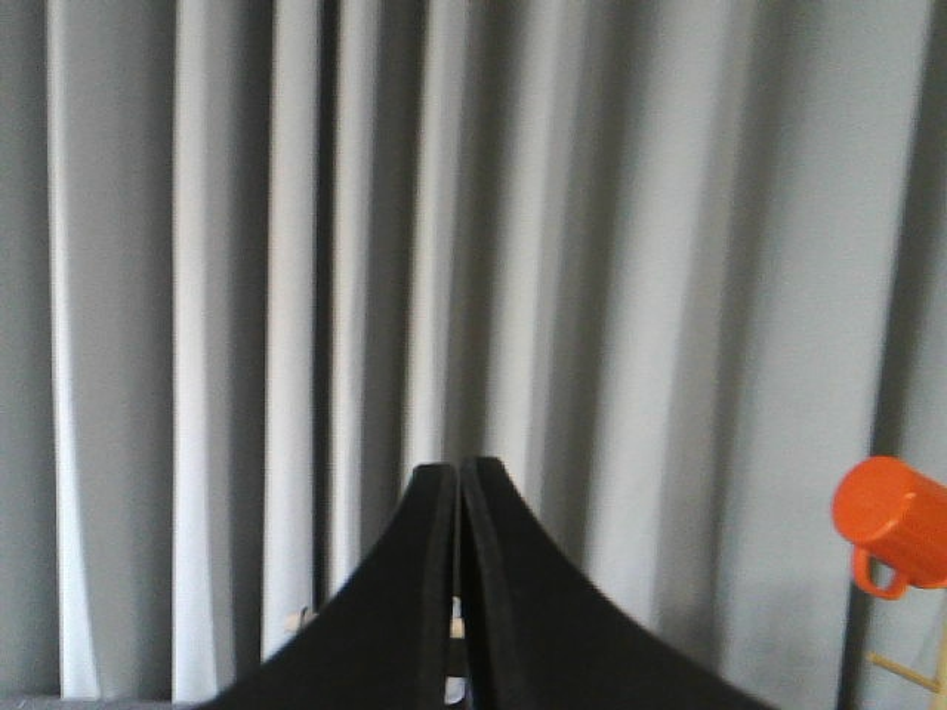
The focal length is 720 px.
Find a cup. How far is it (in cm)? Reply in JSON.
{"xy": [890, 509], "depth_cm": 48.7}
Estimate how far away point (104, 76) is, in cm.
61.7
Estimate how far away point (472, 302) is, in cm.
65.3
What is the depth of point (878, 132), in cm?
60.0
